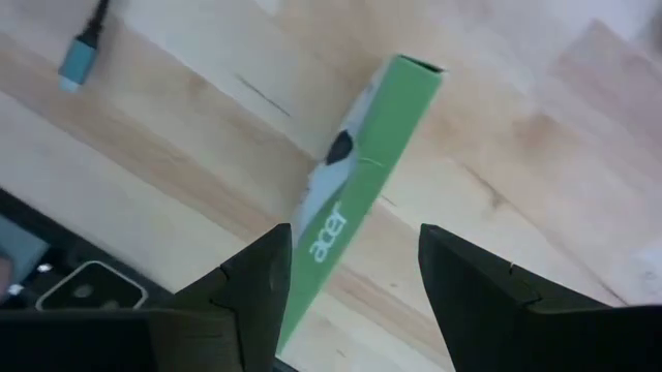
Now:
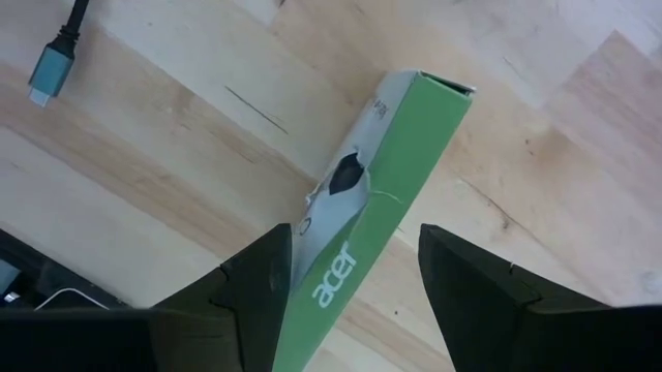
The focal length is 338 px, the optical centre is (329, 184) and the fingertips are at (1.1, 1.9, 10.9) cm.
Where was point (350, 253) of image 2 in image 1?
[341, 213]
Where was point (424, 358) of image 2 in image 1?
[423, 330]
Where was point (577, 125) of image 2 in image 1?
[562, 107]
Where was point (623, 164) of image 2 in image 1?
[609, 145]
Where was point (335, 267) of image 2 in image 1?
[328, 225]
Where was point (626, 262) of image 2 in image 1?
[614, 241]
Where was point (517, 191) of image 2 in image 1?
[506, 170]
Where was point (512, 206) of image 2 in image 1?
[501, 184]
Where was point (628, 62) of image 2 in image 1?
[609, 48]
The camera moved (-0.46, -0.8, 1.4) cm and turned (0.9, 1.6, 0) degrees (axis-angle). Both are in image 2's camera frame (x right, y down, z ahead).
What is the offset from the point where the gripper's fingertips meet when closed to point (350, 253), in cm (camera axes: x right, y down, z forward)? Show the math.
Same point in image 1: (341, 213)
Lens distortion: small
With the camera's turn undone = (341, 213) rotated by (-0.9, -1.6, 0) degrees = (332, 218)
Disparity in y = 218 − 253 = -35 px
Pixels from centre = 218 − 184 = 34 px
Depth = (focal length × move down − pixels from centre × move ahead) / disparity = (338 × (-0.8) − 34 × 1.4) / (-35) = (-270.4 − 47.6) / (-35) = -318 / (-35) = 9.1 cm
Right of the camera = (x − centre x) × depth / focal length = (350 − 329) × 9.1 / 338 = 0.6 cm
Down from the camera = (y − centre y) × depth / focal length = (253 − 184) × 9.1 / 338 = 1.9 cm
Offset = (right, down, depth) − fingertips = (0.6, 1.9, 9.1) − (1.1, 1.9, 10.9) = (-0.5, 0.0, -1.8) cm
Between the fingers? yes
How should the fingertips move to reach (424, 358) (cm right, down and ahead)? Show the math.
Same point in image 1: (423, 330)
Lens distortion: small
With the camera's turn undone = (423, 330) rotated by (-0.9, -1.6, 0) degrees = (414, 335)
Disparity in y = 335 − 358 = -23 px
Pixels from centre = 335 − 184 = 151 px
Depth = (focal length × move down − pixels from centre × move ahead) / disparity = (338 × (-0.8) − 151 × 1.4) / (-23) = (-270.4 − 211.4) / (-23) = -481.8 / (-23) = 20.9 cm
Right of the camera ≈ 6.0 cm
Down from the camera ≈ 10.9 cm
Offset = (right, down, depth) − fingertips = (6.0, 10.9, 20.9) − (1.1, 1.9, 10.9) = (4.9, 9.0, 10.0) cm
Between the fingers? no
